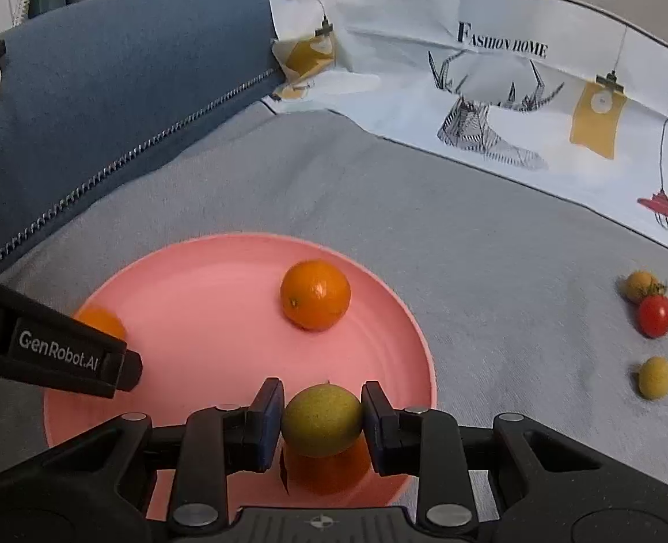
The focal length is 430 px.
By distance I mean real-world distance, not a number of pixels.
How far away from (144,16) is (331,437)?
1.238 feet

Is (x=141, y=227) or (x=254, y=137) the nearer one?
(x=141, y=227)

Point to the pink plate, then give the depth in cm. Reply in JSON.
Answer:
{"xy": [213, 295], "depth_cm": 25.2}

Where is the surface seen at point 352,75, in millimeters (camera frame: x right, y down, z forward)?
(25, -255, 520)

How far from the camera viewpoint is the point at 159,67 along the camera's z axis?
12.75 inches

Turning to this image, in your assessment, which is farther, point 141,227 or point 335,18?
point 335,18

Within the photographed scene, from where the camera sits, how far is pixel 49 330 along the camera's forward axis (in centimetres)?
8.3

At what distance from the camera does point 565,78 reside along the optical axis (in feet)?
1.38

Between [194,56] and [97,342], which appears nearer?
[97,342]

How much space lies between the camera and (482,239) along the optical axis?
1.042 feet

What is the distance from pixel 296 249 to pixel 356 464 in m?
0.14

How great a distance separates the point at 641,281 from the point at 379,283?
0.21 meters

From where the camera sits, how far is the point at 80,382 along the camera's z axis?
96 millimetres

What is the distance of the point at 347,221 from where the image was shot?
32.3cm

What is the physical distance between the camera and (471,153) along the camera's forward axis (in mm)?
412

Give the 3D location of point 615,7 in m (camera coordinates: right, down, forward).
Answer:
(0.328, -0.310, 0.351)

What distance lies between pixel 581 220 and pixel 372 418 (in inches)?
13.00

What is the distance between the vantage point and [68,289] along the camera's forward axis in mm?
240

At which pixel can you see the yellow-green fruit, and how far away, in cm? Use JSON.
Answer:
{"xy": [322, 420], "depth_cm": 12.3}
